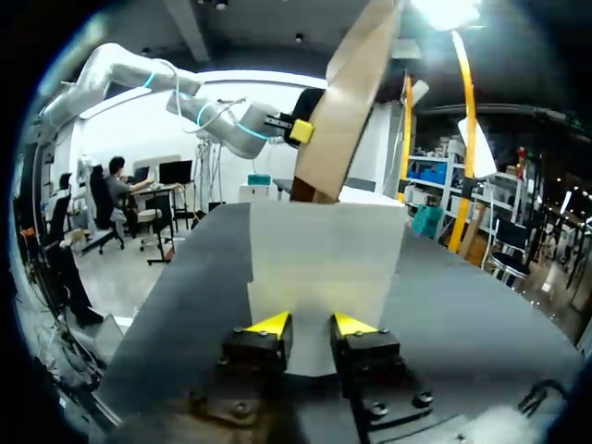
From the camera's viewpoint, the closer of the surface at (x=388, y=346) and the surface at (x=239, y=273) is the surface at (x=388, y=346).
The range from the camera to the surface at (x=387, y=140) is 3039 mm.
Depth comparison of the surface at (x=373, y=363) and the surface at (x=376, y=306): the farther is the surface at (x=376, y=306).
The range from the camera to the surface at (x=339, y=227) is 95 mm.
The surface at (x=376, y=306) and the surface at (x=239, y=273) are 217 mm apart.
From the viewpoint of this photo, the surface at (x=328, y=320) is 106 mm away.
The distance of the surface at (x=387, y=140) from the surface at (x=373, y=363) is about 3771 mm.
